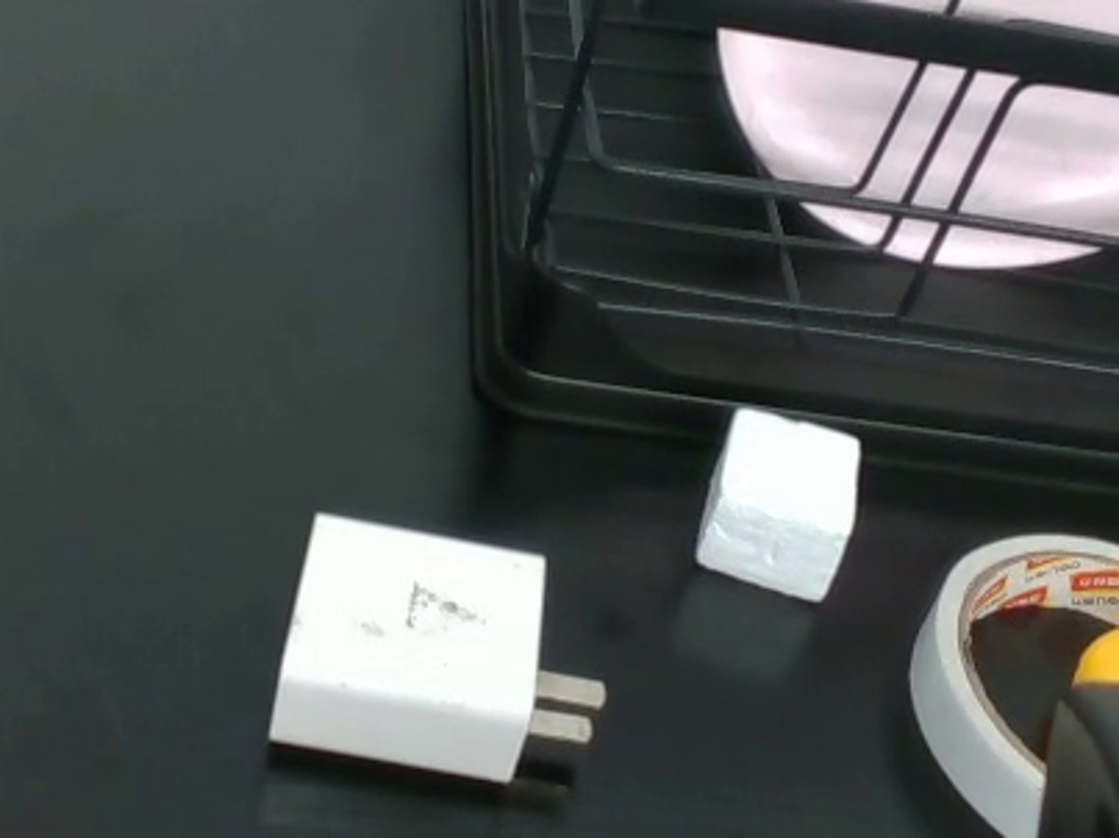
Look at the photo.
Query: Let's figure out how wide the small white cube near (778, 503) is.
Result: approximately 3.6 centimeters
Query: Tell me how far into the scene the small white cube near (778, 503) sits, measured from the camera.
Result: approximately 41.4 centimeters
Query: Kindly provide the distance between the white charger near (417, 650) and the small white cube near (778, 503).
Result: approximately 10.6 centimeters
